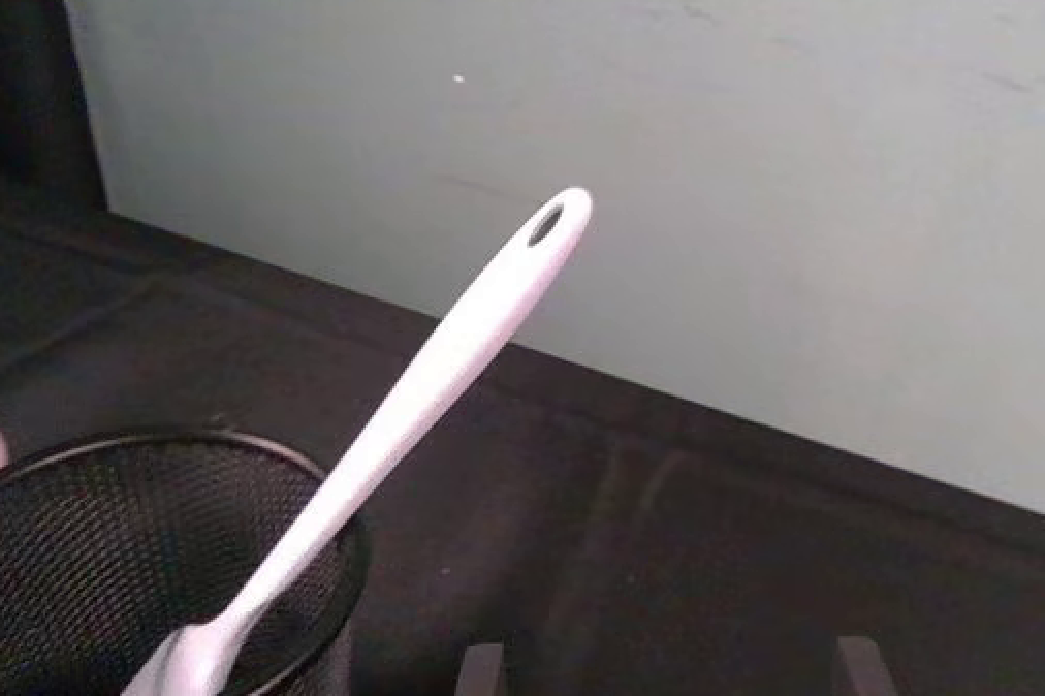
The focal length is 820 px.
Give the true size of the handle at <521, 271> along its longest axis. 13.2 centimetres
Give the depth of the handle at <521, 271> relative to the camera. 17.3 centimetres
